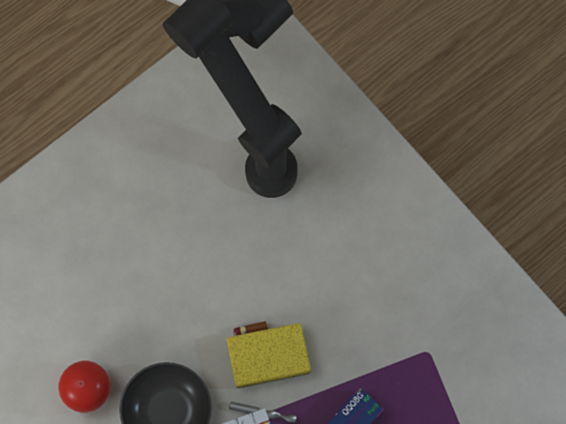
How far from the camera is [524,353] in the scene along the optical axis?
191.3 cm

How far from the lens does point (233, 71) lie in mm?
1660

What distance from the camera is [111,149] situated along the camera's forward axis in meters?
1.993

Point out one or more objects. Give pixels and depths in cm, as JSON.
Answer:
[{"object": "battery", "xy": [250, 328], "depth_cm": 191.0}]

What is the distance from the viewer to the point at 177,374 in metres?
1.891

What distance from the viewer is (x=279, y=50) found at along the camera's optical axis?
6.665 ft

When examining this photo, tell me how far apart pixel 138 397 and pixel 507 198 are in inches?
42.11

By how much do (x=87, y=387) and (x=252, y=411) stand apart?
0.794 feet

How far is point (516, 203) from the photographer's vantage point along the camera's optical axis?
2.661m

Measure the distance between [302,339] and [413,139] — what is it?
911 mm

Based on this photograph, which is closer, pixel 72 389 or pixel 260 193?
pixel 72 389

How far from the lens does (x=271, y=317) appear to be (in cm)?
192.8

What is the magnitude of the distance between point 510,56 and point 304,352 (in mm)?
1107

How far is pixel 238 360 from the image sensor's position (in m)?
1.879

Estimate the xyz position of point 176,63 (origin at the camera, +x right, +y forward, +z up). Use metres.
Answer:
(-0.167, 2.027, 0.234)

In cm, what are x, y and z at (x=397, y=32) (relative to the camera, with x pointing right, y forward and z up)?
(24.4, 275.4, 38.4)
